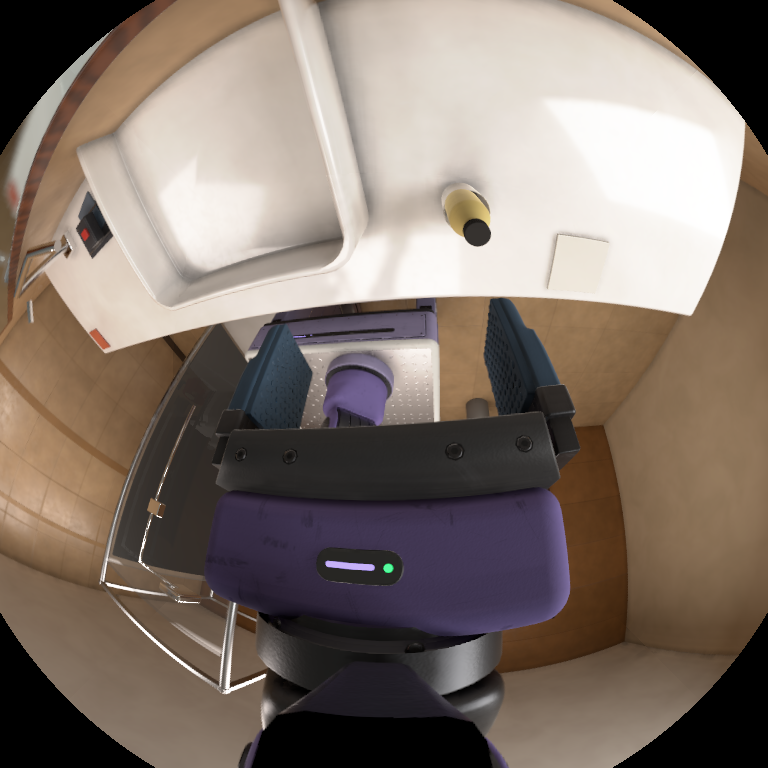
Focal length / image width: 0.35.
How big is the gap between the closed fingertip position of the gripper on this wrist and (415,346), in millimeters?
520

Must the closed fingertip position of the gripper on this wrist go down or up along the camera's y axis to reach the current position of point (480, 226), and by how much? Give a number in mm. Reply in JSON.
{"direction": "up", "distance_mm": 140}

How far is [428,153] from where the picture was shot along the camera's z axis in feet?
1.046

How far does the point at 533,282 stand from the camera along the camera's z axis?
48.0 centimetres

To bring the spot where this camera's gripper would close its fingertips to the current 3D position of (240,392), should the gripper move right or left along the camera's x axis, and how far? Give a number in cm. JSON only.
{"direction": "left", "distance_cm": 6.0}

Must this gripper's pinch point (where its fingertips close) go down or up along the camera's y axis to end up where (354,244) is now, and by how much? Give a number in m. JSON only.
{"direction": "up", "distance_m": 0.181}

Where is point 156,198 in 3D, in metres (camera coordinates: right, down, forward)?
(-0.504, -0.411, 0.339)

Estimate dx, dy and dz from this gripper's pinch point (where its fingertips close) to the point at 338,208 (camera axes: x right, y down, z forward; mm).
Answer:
(-64, -214, 177)

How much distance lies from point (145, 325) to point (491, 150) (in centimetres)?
114.2

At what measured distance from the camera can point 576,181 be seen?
0.952 ft

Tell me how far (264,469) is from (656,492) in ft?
9.755

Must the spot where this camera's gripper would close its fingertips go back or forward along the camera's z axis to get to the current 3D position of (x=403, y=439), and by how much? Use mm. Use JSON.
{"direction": "back", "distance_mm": 63}

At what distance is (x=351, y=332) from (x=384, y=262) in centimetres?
23.6

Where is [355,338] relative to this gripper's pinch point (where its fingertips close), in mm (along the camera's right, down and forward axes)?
(-75, -94, 547)

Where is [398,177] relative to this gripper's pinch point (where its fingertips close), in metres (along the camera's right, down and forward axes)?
(0.022, -0.325, 0.231)

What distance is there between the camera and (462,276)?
1.651ft

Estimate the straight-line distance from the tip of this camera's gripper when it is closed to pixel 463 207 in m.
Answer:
0.236

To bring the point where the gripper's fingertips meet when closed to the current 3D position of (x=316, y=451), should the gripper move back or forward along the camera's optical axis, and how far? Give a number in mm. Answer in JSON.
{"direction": "back", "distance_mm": 61}

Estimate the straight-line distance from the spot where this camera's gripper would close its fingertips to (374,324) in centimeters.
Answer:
58.6

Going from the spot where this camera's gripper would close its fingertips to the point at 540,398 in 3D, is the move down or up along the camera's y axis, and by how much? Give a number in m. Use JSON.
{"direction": "down", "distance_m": 0.026}
